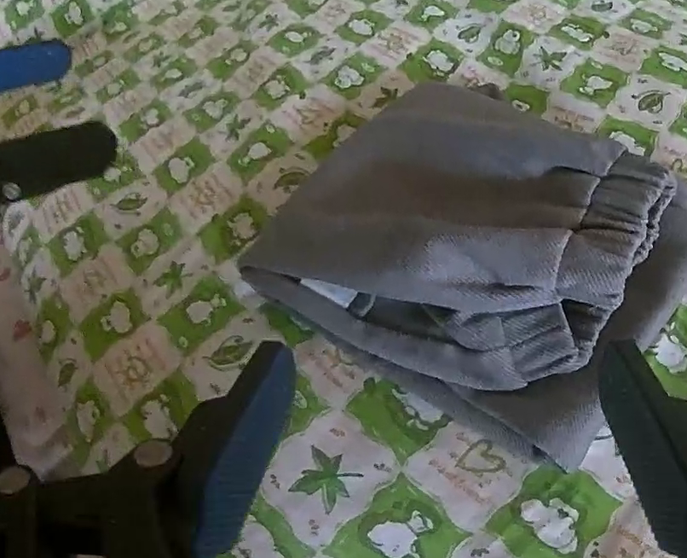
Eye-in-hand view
Q1. Quick one: depth of point 320,323?
[A] 109 mm
[B] 229 mm
[C] 480 mm
A1. B

Q2. Point 678,372 is how far from the camera?
[A] 181 mm
[B] 91 mm
[C] 46 mm
[D] 361 mm
A2. A

Q3. Would point 151,482 be farther from the viewpoint than point 104,463?
[A] No
[B] Yes
A3. A

Q4. Kindly provide the distance between point 151,482 and point 320,323.
[A] 153 mm
[B] 295 mm
A4. A

Q5. Tell me which of point 237,96 and point 453,345 is more distant from the lens.
[A] point 237,96
[B] point 453,345
A5. A

Q6. Depth to point 55,125, please.
[A] 399 mm
[B] 1569 mm
[C] 994 mm
[D] 629 mm
A6. A

Q7. how far between point 237,96 and point 55,125
[A] 282 mm
[B] 117 mm
[C] 182 mm
A7. C

